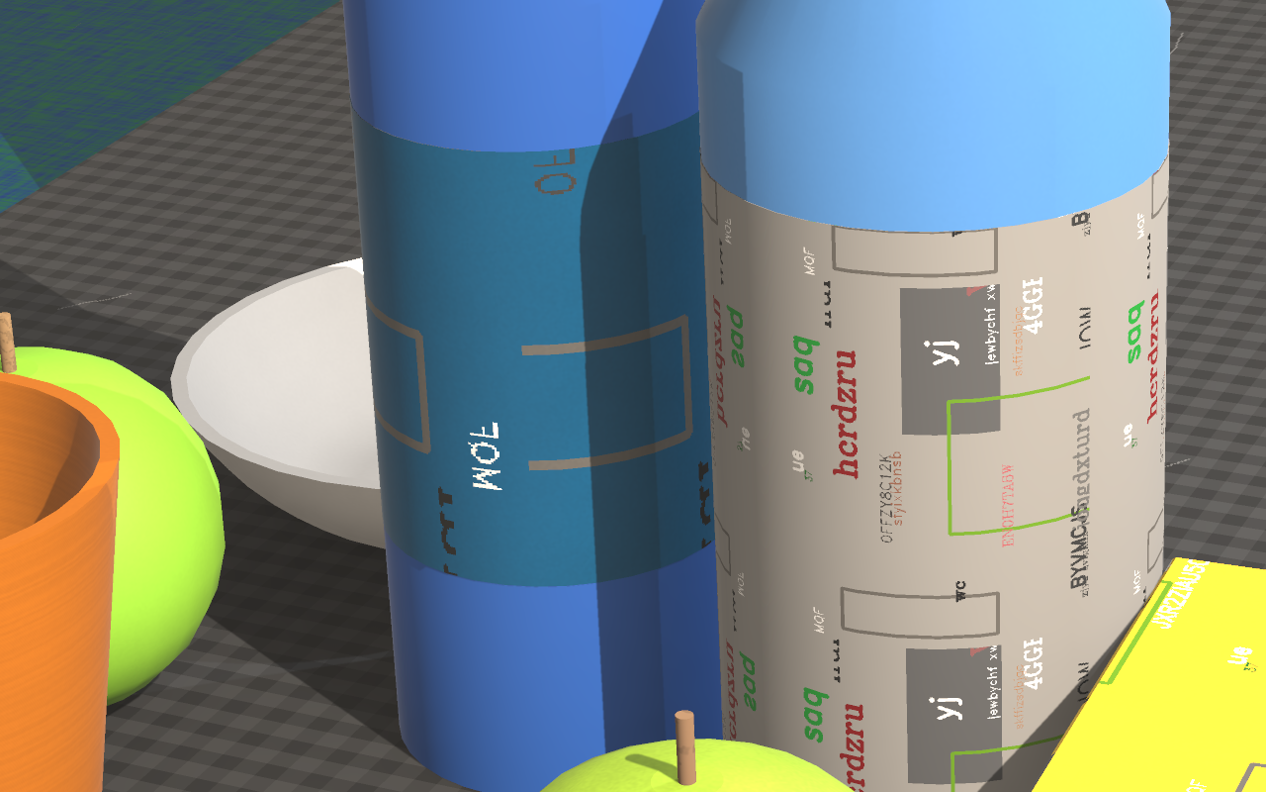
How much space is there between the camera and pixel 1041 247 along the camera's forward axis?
555 millimetres

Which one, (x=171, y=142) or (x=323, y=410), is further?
(x=171, y=142)

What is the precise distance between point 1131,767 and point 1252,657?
3.7 centimetres

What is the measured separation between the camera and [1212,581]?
23.53 inches

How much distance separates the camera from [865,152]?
549 millimetres

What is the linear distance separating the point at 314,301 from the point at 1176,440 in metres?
0.17

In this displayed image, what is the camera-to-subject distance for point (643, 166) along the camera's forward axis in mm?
607

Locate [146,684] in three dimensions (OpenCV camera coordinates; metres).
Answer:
(-0.084, 0.050, 0.677)

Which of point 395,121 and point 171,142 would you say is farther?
point 171,142

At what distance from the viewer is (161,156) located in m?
0.93

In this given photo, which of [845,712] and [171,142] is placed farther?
[171,142]

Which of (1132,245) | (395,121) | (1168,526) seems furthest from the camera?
(1168,526)

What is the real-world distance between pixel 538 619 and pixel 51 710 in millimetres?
86

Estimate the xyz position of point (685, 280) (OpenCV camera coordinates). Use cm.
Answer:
(0.8, -1.8, 62.1)

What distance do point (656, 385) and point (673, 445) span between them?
0.039 feet

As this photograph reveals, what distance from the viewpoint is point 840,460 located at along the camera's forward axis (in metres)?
0.57

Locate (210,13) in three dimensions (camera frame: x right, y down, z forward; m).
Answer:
(-0.363, -0.328, 3.353)

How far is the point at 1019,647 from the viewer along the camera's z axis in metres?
0.58

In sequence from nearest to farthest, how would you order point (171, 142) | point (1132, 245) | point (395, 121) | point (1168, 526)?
point (1132, 245) < point (395, 121) < point (1168, 526) < point (171, 142)

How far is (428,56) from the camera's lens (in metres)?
0.60

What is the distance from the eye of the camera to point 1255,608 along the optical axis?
58.9 cm

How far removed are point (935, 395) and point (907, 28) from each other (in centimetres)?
5.4

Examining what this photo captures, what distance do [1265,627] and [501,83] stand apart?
0.464 ft
